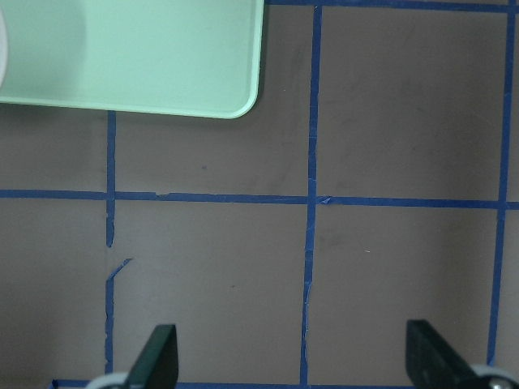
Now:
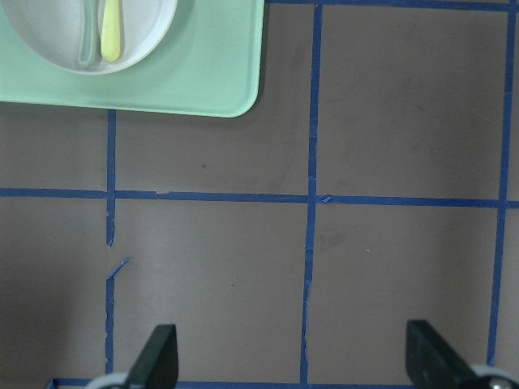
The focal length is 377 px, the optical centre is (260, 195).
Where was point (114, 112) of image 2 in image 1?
[114, 113]
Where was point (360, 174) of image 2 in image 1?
[360, 175]
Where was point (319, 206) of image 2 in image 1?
[319, 207]
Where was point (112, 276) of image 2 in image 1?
[112, 277]
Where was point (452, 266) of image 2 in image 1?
[452, 267]
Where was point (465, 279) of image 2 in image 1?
[465, 280]
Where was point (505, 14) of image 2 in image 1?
[505, 15]
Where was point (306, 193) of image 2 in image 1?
[305, 194]
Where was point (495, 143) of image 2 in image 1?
[494, 144]
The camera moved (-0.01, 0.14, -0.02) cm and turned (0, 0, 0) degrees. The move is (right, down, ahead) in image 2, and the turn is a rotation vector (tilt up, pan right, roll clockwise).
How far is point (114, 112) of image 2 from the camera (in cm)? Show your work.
In image 1: (114, 113)
Lens distortion: small
Corrected for the turn = (114, 113) rotated by (0, 0, 0) degrees = (114, 113)
Disparity in y = 113 - 112 = 1 px, too small to triangulate
Estimated depth ≈ 45.0 cm
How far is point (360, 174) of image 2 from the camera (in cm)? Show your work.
In image 1: (360, 175)
Lens distortion: small
Corrected for the turn = (360, 175) rotated by (0, 0, 0) degrees = (360, 175)
Disparity in y = 175 - 174 = 1 px, too small to triangulate
Estimated depth ≈ 46.0 cm
